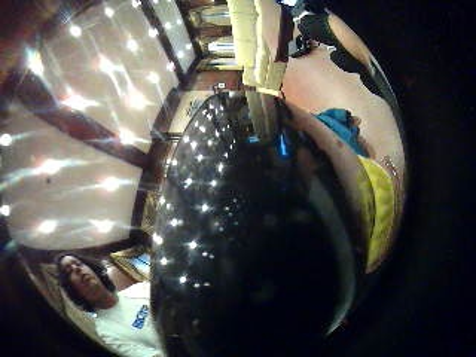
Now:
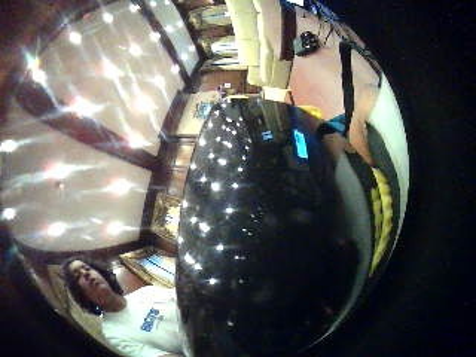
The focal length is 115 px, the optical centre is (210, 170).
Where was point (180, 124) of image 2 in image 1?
[173, 121]
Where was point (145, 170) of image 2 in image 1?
[135, 167]
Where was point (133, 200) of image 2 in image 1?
[123, 197]
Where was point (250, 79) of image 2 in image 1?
[245, 80]
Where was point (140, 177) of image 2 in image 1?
[131, 175]
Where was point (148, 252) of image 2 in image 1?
[138, 250]
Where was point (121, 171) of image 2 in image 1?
[112, 168]
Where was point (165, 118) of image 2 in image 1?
[158, 115]
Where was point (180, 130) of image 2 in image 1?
[173, 127]
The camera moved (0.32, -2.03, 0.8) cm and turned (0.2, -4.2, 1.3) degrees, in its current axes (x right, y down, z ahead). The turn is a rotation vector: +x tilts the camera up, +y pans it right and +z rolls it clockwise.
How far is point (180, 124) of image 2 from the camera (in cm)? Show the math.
Same point in image 1: (173, 121)
Lens distortion: small
Corrected for the turn = (173, 121) rotated by (-0.2, 4.2, -1.3) degrees = (181, 123)
Shift in x = 181 - 180 = 1 px, too small to triangulate
Depth by eye ~ 432.0 cm
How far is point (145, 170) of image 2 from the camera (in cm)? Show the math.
Same point in image 1: (135, 167)
Lens distortion: too large to triangulate
Depth by eye ~ 381.6 cm
